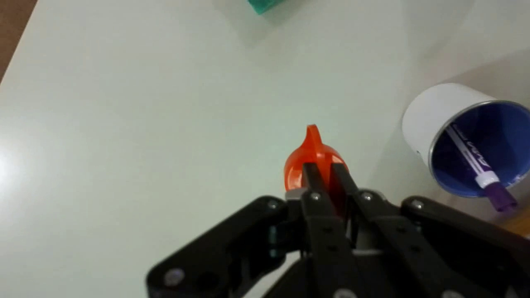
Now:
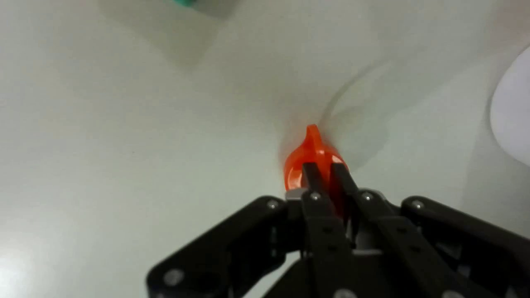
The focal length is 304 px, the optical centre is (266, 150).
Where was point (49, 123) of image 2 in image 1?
[156, 55]
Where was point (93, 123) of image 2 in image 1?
[181, 62]
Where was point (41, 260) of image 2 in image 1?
[119, 135]
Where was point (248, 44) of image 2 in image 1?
[280, 43]
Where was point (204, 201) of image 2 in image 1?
[228, 125]
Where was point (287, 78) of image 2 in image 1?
[295, 68]
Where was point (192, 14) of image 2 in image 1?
[255, 19]
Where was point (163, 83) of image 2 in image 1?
[227, 51]
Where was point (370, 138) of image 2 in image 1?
[332, 115]
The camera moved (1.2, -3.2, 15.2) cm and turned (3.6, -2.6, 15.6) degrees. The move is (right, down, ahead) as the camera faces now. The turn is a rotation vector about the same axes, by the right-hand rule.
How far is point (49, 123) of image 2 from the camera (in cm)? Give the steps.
Match in image 1: (156, 55)
Lens distortion: small
With the camera's turn undone = (156, 55) rotated by (-3.6, 2.6, -15.6) degrees = (154, 107)
Parallax in x = 154 - 49 = 105 px
Pixels from centre = 154 - 266 = -112 px
Depth = (focal length · move right - pixels from centre · move ahead) / parallax = (304 · 1.2 - (-112) · 15.2) / 105 = (364.8 - (-1702.4)) / 105 = 2067.2 / 105 = 19.7 cm
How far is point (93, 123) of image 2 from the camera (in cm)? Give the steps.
Match in image 1: (181, 62)
Lens distortion: small
With the camera's turn undone = (181, 62) rotated by (-3.6, 2.6, -15.6) degrees = (179, 107)
Parallax in x = 179 - 93 = 86 px
Pixels from centre = 179 - 266 = -87 px
Depth = (focal length · move right - pixels from centre · move ahead) / parallax = (304 · 1.2 - (-87) · 15.2) / 86 = (364.8 - (-1322.4)) / 86 = 1687.2 / 86 = 19.6 cm
